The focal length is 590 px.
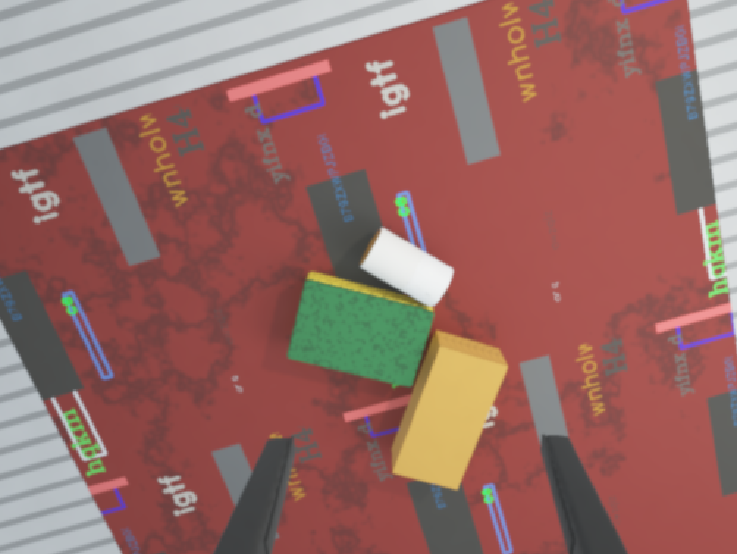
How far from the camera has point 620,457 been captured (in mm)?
498

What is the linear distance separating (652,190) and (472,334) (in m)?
0.176

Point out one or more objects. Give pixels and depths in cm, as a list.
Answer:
- sponge (360, 329): 44.1 cm
- battery (405, 268): 41.9 cm
- block (447, 410): 45.0 cm

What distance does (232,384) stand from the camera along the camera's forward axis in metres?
0.482

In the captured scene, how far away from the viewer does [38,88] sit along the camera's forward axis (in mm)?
1090

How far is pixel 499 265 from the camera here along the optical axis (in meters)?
0.452

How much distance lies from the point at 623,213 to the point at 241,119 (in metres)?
0.291

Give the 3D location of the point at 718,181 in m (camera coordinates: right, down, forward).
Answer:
(0.684, -0.186, 1.113)

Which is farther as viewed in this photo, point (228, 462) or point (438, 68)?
point (228, 462)

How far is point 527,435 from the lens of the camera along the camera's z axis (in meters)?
0.493

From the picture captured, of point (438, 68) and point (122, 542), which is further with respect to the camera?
point (122, 542)

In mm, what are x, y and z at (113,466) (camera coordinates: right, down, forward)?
(-209, 156, 504)

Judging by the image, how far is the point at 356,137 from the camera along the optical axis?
42.7 cm

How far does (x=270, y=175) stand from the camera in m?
0.436

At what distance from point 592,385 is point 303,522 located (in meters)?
0.273

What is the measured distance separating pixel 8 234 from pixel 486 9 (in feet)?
1.245

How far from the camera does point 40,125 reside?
1108 millimetres
